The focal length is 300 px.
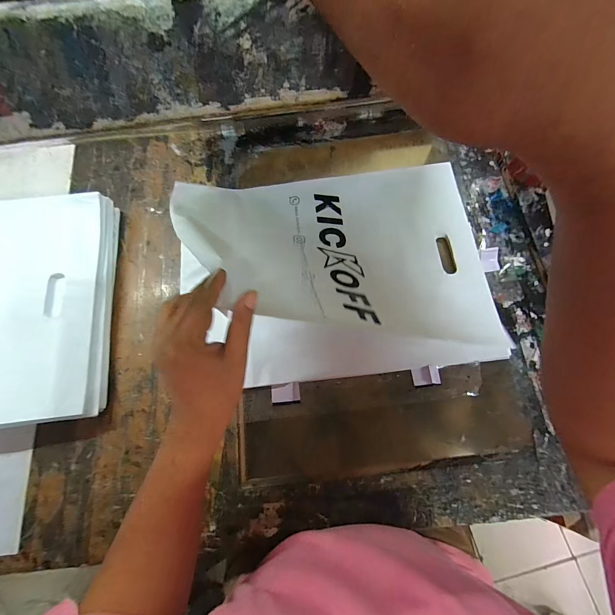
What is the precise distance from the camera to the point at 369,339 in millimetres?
457

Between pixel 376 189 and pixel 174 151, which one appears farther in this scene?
pixel 174 151

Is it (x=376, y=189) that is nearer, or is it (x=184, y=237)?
(x=184, y=237)

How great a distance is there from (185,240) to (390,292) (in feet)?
1.01

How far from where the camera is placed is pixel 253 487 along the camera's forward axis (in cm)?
42.4

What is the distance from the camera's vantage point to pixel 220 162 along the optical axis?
23.39 inches

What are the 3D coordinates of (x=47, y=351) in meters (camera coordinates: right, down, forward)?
(-0.382, 0.065, 0.448)

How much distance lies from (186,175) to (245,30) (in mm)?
561

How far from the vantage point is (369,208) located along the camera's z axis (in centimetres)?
54.2

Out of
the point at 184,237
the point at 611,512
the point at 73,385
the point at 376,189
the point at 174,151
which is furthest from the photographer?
the point at 174,151

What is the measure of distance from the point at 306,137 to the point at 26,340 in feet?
1.90

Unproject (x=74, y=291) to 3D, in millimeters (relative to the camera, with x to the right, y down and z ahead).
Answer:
(-359, -24, 470)

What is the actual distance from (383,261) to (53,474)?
0.59 m

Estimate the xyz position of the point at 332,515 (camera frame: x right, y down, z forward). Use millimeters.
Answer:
(35, 280, 409)

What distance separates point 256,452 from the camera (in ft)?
2.17

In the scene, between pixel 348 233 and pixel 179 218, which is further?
pixel 348 233

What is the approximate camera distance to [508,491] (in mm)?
409

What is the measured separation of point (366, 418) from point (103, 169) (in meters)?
0.67

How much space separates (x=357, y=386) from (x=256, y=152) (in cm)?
48.3

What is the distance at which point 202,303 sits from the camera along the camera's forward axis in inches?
11.04

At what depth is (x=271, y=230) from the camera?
0.51m

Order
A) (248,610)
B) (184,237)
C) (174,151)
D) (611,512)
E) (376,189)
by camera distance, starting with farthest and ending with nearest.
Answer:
(174,151)
(376,189)
(184,237)
(248,610)
(611,512)

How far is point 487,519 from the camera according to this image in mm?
398
